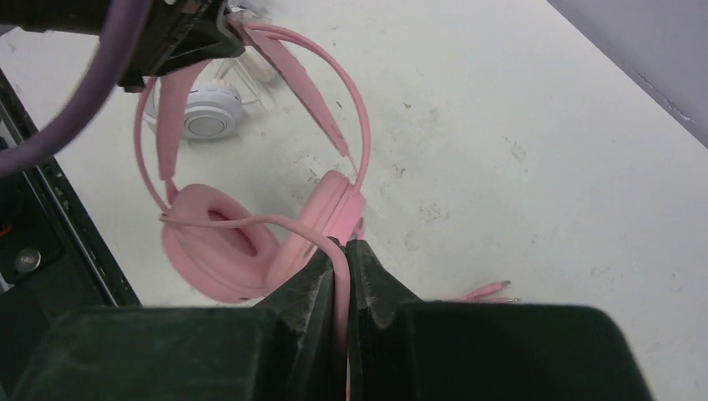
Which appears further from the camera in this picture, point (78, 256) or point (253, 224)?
point (78, 256)

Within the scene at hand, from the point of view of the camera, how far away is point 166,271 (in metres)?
0.440

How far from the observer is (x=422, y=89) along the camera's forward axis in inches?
19.76

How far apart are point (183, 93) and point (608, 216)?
0.501m

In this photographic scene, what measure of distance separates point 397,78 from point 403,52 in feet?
0.142

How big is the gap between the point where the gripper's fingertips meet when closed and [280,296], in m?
0.066

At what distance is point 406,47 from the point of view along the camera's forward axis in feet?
1.702

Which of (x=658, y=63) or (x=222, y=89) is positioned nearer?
(x=222, y=89)

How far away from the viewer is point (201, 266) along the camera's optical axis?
0.295m

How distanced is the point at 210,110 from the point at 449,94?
31.2 cm

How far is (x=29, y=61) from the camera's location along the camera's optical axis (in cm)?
51.3

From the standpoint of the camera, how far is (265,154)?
0.478 m

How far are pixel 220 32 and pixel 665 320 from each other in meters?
0.557

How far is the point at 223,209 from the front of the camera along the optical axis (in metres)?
0.338

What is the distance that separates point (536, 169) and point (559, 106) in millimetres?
102

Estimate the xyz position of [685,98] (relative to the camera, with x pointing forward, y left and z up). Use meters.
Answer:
(0.476, -0.444, 0.134)

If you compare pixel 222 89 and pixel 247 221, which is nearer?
pixel 247 221

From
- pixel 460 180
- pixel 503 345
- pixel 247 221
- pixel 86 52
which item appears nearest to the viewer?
pixel 503 345

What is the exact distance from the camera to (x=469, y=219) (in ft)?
1.496

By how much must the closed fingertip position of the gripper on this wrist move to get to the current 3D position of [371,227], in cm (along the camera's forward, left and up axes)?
(30.4, -2.9, -1.6)

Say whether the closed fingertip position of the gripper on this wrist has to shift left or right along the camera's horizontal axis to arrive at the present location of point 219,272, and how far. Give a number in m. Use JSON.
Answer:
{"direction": "left", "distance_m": 0.106}

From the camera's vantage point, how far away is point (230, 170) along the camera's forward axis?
472mm

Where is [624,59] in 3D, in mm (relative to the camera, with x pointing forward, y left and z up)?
(508, -389, 199)

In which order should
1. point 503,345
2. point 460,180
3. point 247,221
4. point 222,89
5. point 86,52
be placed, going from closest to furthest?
point 503,345
point 247,221
point 222,89
point 460,180
point 86,52

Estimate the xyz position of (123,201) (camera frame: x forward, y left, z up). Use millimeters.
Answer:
(462, 293, -2)

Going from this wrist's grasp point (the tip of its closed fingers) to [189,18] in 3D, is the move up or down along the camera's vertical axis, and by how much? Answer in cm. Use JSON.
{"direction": "up", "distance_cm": 10.9}

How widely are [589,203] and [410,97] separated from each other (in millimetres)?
270
